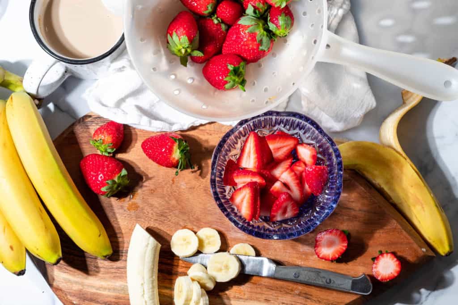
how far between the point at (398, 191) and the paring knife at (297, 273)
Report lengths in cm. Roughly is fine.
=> 13 centimeters
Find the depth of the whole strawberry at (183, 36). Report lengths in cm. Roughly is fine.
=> 58 centimeters
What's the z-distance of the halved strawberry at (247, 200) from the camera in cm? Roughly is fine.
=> 61 centimeters
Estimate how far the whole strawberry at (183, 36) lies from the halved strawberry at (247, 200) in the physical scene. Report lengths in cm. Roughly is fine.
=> 16 centimeters
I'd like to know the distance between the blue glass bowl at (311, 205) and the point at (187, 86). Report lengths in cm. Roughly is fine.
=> 17 centimeters
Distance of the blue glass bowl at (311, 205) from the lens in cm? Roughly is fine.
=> 65 centimeters
